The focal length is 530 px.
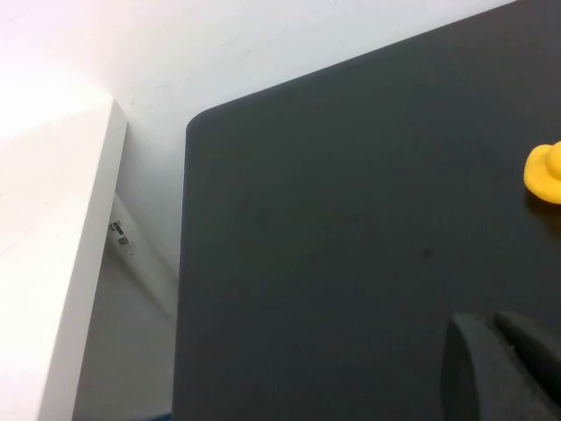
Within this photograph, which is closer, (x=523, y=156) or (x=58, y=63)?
(x=523, y=156)

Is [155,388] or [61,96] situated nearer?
[61,96]

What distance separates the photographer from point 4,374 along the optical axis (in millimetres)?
404

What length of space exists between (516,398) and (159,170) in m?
0.68

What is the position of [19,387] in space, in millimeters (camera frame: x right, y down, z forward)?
(-190, 125, 390)

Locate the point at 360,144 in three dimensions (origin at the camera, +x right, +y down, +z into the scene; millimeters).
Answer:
(76, -70, 520)

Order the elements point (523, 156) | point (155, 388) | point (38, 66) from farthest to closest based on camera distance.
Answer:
point (155, 388), point (38, 66), point (523, 156)

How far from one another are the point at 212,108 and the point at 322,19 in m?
0.17

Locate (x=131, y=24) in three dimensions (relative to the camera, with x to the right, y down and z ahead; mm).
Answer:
(-167, -212, 594)

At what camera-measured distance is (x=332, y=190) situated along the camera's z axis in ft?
1.59

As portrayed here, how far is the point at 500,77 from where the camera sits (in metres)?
0.52

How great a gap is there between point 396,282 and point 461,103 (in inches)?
8.54

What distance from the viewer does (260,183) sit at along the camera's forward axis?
0.52 m

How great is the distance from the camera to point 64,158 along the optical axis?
62.1cm

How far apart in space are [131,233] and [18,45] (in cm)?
29.0

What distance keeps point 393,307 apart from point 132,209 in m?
0.49

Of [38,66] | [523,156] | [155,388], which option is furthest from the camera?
[155,388]

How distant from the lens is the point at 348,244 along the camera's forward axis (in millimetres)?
433

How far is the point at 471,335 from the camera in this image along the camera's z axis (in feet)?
0.33

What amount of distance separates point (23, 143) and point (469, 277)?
0.57 metres

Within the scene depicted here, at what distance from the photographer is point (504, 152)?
44.9 cm

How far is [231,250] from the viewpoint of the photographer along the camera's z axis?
468 millimetres

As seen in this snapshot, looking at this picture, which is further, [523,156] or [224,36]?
[224,36]
